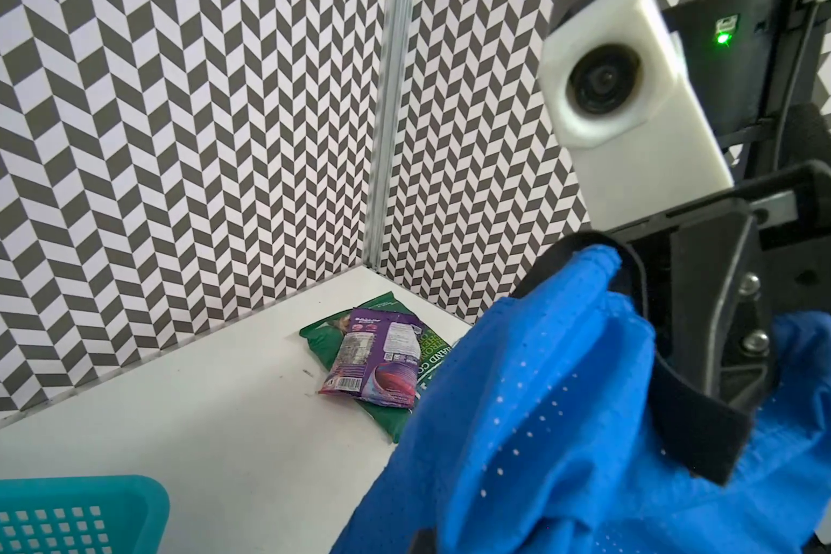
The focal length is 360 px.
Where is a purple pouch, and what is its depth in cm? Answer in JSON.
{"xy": [374, 367], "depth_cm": 50.5}
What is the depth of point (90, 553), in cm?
28.4
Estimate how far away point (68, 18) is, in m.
0.32
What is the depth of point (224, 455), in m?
0.42
